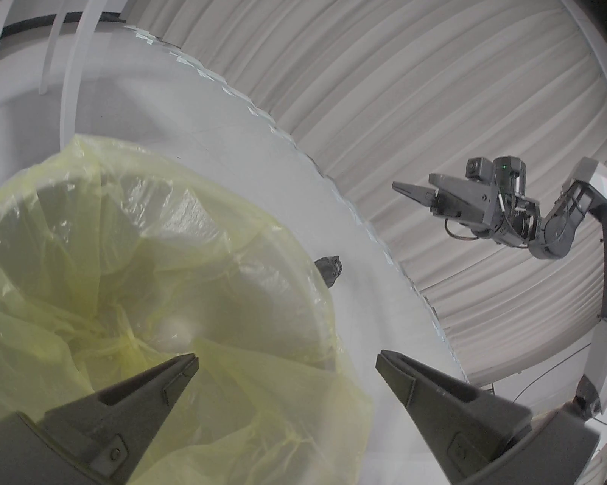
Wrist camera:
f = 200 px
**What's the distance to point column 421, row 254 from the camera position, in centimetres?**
Somewhere near 135.8 cm.

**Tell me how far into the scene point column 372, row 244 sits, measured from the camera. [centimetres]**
Estimated at 121.8 cm.

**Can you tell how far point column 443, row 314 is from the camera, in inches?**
Maybe 61.8 in.

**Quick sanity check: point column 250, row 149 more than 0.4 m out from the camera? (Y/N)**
Y

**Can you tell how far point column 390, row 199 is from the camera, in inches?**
I'd say 45.8 in.

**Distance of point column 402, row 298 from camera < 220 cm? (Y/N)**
Y

